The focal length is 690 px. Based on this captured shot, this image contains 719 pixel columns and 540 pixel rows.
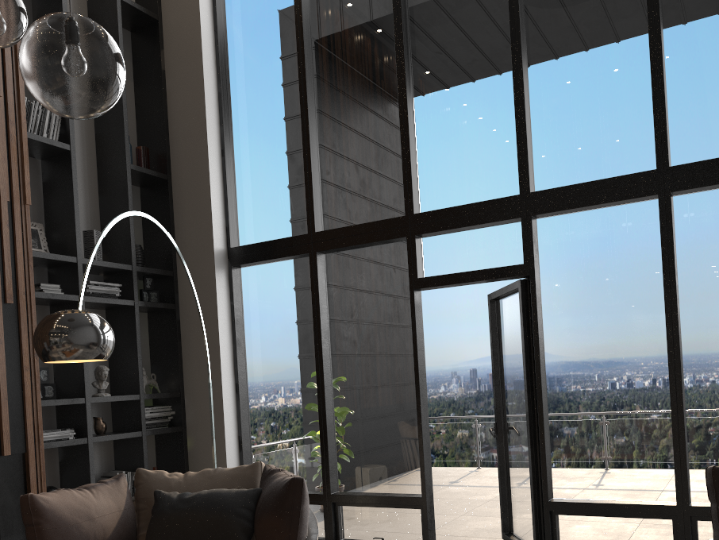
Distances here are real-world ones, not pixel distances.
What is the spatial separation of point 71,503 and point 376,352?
98.9 inches

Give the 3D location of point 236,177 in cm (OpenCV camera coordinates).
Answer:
(-105, -77, 615)

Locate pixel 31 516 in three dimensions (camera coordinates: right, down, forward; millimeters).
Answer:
(-1583, 1179, 3242)

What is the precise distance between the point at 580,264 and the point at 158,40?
4.05 metres

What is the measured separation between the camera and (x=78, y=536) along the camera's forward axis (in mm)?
3343

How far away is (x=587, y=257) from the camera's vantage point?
180 inches

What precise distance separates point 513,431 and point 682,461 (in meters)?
1.32

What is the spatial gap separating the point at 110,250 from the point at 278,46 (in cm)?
216

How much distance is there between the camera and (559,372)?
180 inches

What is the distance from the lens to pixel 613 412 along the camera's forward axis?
437 cm

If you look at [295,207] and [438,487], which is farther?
[438,487]

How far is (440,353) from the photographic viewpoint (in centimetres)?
2333

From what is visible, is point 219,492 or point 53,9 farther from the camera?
point 53,9

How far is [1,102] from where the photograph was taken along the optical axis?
4694 mm

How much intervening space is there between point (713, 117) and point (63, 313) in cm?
379

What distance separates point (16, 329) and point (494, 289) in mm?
19624

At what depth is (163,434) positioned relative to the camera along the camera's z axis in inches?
232

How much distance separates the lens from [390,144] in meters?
5.42

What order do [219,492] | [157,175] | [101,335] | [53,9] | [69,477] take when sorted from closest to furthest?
[101,335]
[219,492]
[69,477]
[53,9]
[157,175]

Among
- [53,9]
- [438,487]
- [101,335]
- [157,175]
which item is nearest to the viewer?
[101,335]

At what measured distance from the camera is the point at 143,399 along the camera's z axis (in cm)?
547

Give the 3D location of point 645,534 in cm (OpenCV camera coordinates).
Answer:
(181, 165, 415)

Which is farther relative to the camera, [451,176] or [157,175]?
[157,175]
